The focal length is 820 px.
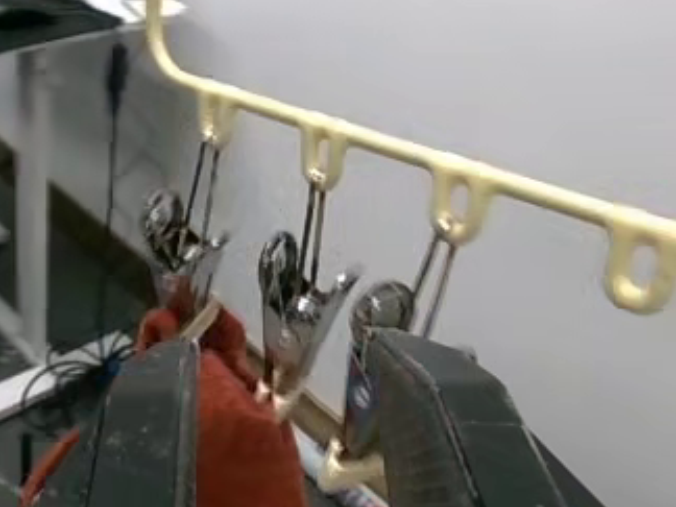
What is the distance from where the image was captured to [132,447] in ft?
0.234

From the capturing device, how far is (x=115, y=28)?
41.22 inches

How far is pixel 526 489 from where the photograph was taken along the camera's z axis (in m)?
0.073

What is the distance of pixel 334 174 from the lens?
21.8 centimetres
